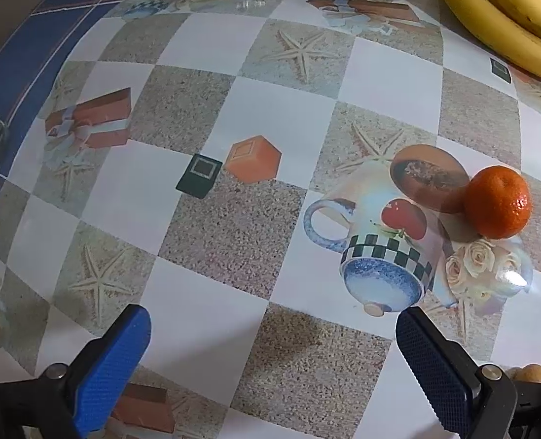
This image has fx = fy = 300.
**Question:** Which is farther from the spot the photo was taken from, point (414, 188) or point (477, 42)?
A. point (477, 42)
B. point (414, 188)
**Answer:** A. point (477, 42)

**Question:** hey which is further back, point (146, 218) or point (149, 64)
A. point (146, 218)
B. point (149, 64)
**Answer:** B. point (149, 64)

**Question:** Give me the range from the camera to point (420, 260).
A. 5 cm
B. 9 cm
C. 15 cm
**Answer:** C. 15 cm

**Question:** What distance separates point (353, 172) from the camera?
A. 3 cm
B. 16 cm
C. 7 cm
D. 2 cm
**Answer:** B. 16 cm

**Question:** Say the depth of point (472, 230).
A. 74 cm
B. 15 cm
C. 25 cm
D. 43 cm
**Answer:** B. 15 cm

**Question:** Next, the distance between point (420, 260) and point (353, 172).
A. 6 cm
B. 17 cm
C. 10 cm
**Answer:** A. 6 cm

